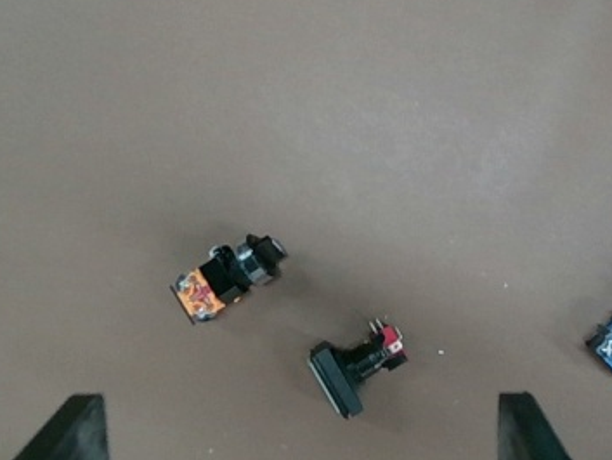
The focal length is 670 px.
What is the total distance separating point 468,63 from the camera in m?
0.473

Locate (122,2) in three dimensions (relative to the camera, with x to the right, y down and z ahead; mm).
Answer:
(-139, -173, 504)

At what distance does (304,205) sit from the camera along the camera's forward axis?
0.492 m

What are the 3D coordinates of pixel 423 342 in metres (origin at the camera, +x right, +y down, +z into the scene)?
(0.085, 0.080, 0.485)

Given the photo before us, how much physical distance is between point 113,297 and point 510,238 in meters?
0.294

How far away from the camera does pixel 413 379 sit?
487 millimetres

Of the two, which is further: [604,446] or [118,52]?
[118,52]

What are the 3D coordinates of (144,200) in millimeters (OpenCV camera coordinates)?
(-119, -23, 507)

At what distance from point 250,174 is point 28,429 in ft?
0.828

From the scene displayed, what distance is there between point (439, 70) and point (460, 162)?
6.9cm

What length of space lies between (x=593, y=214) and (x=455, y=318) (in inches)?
4.87

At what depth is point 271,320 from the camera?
0.499 meters

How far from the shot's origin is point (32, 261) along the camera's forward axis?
520mm

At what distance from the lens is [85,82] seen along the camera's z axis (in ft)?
1.672

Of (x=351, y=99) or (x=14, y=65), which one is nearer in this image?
(x=351, y=99)

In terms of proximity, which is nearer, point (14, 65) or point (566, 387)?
point (566, 387)

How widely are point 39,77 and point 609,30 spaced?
0.426 m

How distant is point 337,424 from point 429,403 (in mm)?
68

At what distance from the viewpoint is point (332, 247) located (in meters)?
0.491

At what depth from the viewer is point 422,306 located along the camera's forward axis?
1.589 ft

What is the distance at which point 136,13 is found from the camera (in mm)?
503
